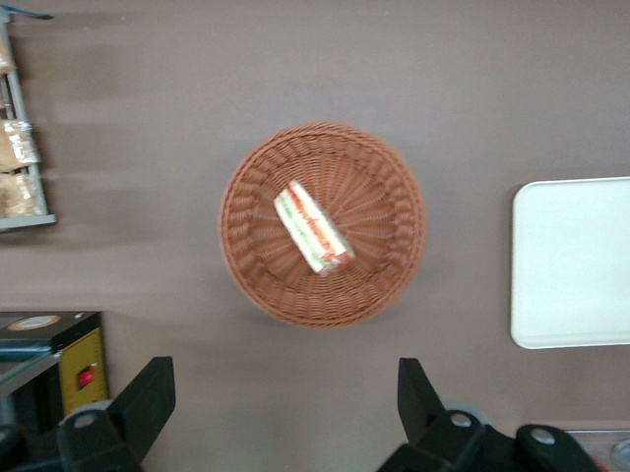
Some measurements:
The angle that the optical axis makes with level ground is 83°.
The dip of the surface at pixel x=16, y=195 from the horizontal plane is 9°.
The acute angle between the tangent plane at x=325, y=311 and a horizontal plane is 53°.
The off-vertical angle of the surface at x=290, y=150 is 34°.
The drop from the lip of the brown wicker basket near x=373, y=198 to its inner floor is 4.7 centimeters.
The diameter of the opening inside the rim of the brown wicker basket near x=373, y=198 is 27.5 centimeters.
